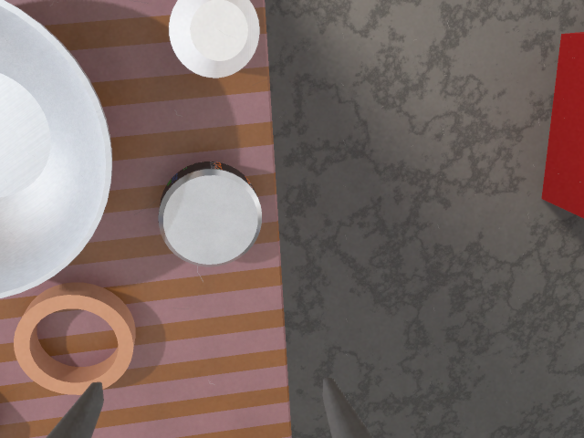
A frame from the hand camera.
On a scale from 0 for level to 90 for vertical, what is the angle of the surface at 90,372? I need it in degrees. 90°
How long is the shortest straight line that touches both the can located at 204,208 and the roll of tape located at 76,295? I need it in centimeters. 8 cm
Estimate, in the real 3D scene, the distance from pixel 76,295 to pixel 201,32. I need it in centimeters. 27 cm
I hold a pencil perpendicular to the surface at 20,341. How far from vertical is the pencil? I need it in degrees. 0°
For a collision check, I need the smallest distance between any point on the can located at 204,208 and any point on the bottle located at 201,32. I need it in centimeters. 8 cm
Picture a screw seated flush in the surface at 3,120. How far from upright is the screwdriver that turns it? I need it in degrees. 0°
